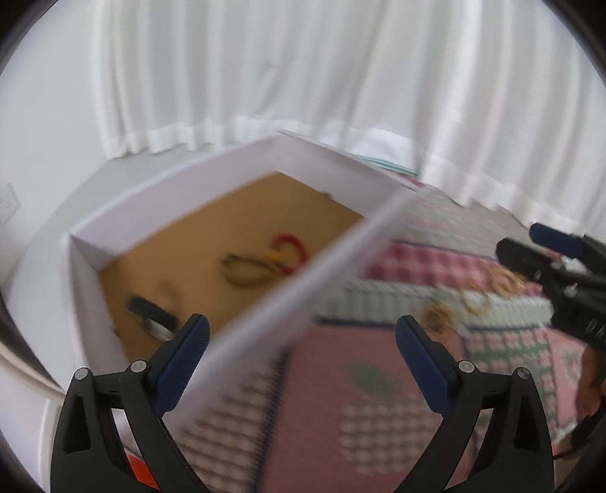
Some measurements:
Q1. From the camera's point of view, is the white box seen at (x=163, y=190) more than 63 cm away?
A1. No

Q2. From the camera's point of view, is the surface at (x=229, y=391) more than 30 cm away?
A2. No

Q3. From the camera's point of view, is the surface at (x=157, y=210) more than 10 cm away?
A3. Yes

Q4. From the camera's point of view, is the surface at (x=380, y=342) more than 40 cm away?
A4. No

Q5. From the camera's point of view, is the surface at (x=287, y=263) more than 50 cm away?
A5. No

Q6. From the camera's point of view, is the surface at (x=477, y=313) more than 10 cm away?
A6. Yes

